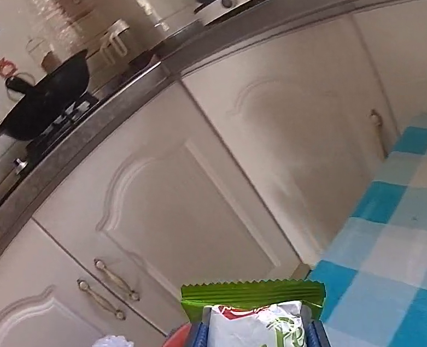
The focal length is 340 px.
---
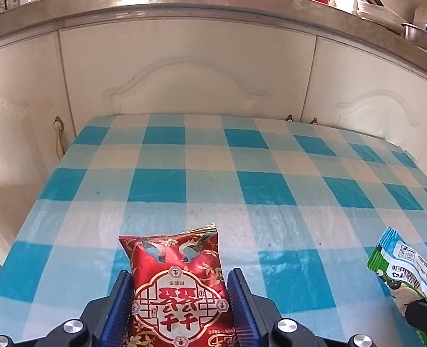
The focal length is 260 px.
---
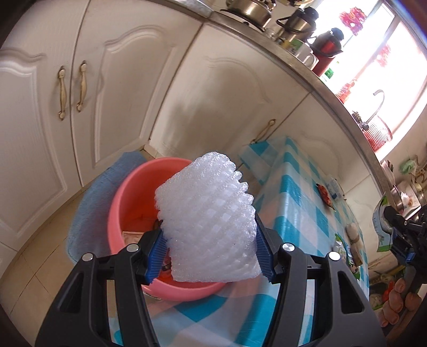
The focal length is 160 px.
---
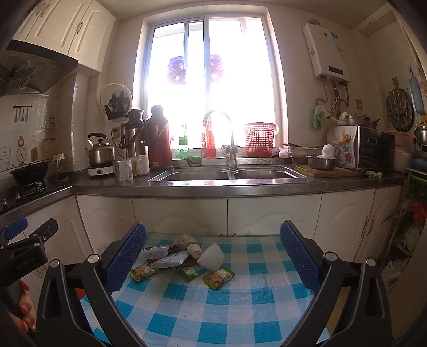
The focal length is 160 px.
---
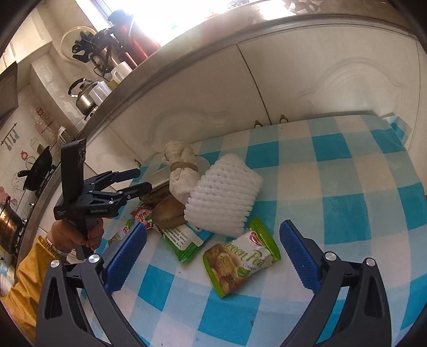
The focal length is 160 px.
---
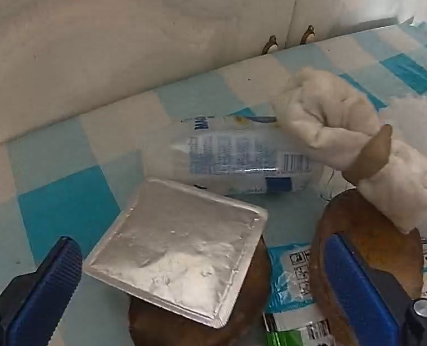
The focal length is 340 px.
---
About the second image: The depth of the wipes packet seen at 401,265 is 5.8 inches.
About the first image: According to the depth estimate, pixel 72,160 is 23.1 inches from the camera.
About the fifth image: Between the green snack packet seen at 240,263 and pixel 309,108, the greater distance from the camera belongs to pixel 309,108.
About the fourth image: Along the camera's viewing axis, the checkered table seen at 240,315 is 10.5 inches out.
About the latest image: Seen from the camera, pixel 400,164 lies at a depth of 5.2 inches.
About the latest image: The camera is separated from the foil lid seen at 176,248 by 5.5 inches.
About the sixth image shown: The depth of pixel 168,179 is 6.6 inches.
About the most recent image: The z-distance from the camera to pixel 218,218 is 6.0 inches.
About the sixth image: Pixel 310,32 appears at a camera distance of 12.3 inches.
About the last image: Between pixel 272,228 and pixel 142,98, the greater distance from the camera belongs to pixel 142,98.
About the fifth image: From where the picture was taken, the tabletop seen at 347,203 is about 5.4 inches away.
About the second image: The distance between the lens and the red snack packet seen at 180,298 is 3.9 inches.
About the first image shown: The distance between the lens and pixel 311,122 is 22.2 inches.
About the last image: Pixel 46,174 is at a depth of 7.6 inches.
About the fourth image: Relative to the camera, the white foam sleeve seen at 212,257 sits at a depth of 16.9 inches.
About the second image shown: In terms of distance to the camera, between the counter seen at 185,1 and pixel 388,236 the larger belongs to the counter seen at 185,1.
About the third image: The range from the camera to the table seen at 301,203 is 10.2 inches.
